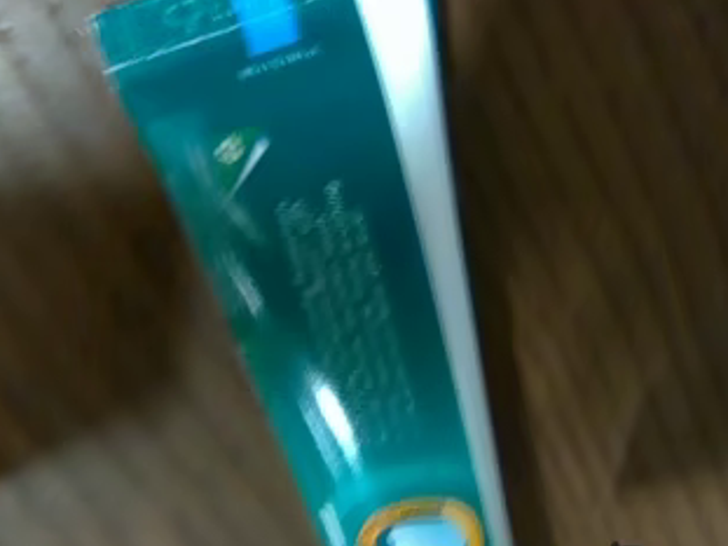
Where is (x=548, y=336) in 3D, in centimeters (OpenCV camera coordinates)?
(2.3, 0.8, 10.4)

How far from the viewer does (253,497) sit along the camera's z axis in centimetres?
10.6

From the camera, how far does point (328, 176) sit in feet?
0.269

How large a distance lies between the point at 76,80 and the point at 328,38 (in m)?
0.028

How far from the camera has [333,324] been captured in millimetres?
86

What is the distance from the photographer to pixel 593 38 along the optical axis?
0.297 ft

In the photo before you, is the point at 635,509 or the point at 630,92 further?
the point at 635,509

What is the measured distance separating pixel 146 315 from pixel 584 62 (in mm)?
58

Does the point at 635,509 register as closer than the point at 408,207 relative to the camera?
No

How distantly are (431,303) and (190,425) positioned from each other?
37mm

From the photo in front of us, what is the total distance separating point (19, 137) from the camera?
0.082m

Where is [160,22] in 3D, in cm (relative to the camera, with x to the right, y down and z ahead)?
(-2.1, -2.6, 7.9)

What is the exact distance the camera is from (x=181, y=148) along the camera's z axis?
8.2cm

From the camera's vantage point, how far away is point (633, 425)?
11.2 cm

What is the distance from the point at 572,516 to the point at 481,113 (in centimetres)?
6.1

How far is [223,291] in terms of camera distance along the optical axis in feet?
0.297

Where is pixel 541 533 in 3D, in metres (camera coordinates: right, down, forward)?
(0.026, 0.038, 0.116)

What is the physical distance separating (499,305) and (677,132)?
2.8 centimetres

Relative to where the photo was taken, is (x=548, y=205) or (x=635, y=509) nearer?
(x=548, y=205)

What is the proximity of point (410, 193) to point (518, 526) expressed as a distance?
0.058 metres

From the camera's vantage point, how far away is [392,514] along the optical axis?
94 mm
